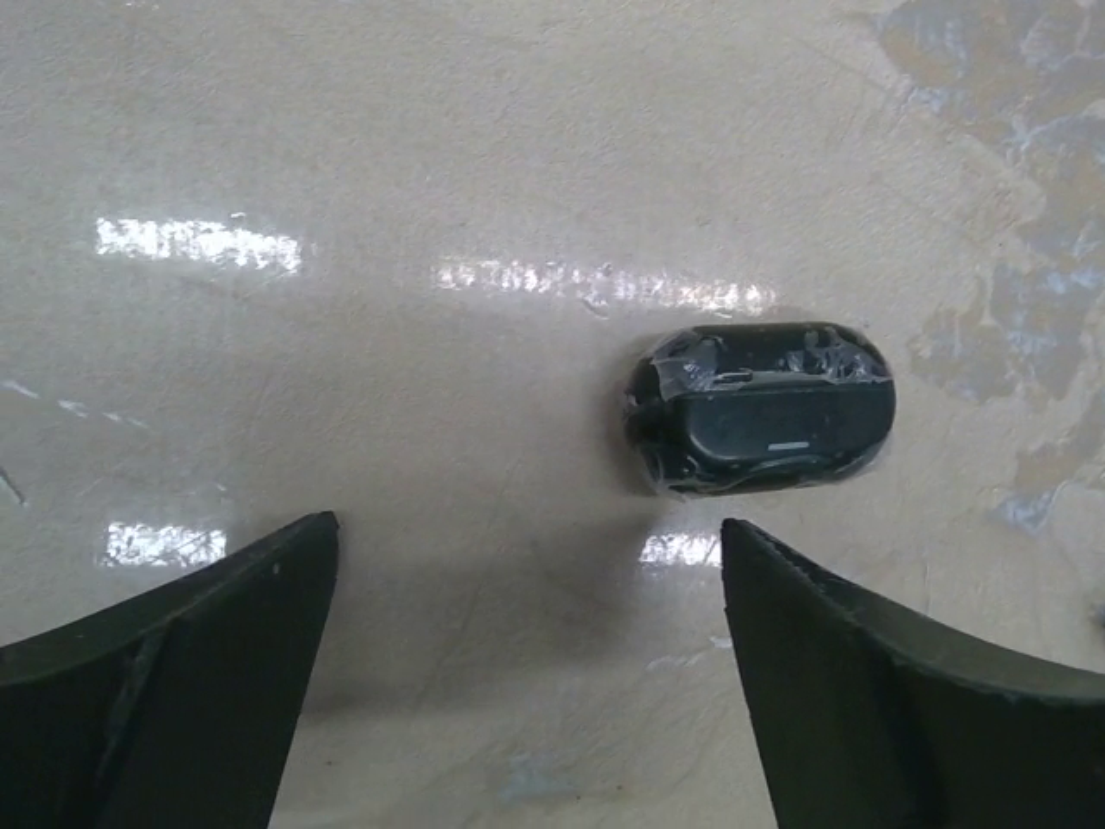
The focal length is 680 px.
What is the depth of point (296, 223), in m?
0.145
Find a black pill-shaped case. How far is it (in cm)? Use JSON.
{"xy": [781, 405], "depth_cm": 14.7}
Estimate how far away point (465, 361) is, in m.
0.156
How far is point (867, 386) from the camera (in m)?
0.152
